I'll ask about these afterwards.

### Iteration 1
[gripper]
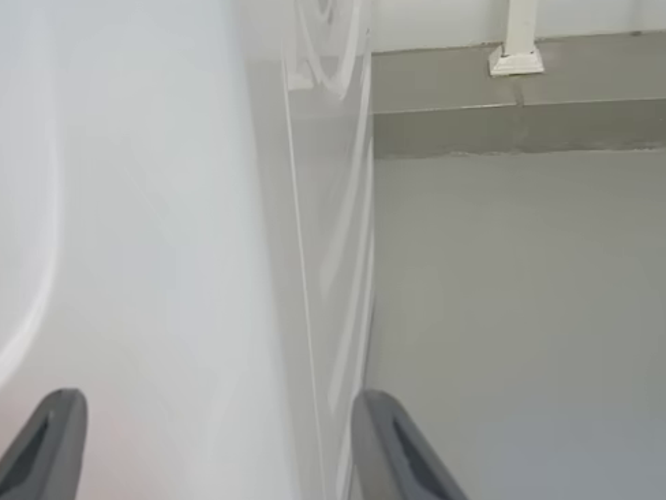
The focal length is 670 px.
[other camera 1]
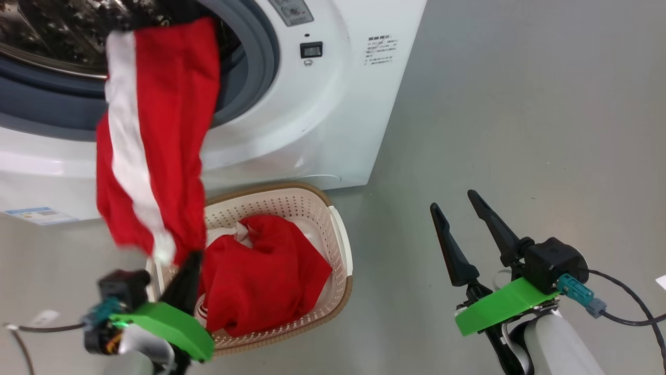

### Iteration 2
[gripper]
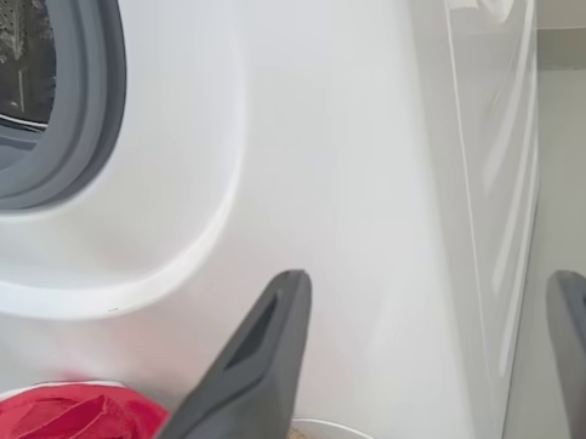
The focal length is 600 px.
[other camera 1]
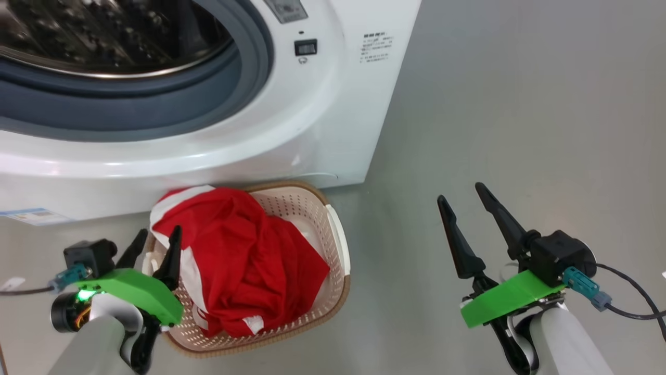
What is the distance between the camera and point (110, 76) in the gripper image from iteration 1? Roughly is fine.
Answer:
~20 cm.
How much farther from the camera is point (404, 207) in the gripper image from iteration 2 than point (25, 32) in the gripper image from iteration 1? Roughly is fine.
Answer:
3 cm.
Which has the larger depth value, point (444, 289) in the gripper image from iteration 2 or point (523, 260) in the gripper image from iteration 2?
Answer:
Point (523, 260) in the gripper image from iteration 2.
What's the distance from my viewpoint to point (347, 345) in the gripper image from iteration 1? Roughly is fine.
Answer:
~47 cm.
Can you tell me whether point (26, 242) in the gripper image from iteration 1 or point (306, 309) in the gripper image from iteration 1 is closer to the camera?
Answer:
Point (26, 242) in the gripper image from iteration 1.
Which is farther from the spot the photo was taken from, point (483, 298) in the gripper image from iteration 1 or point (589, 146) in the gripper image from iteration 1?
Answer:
Point (589, 146) in the gripper image from iteration 1.
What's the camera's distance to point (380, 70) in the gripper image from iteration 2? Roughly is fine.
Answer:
~20 cm.
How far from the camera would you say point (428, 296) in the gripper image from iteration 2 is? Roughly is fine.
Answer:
~27 cm.
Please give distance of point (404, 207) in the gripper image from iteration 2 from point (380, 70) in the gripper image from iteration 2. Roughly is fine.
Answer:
~6 cm.
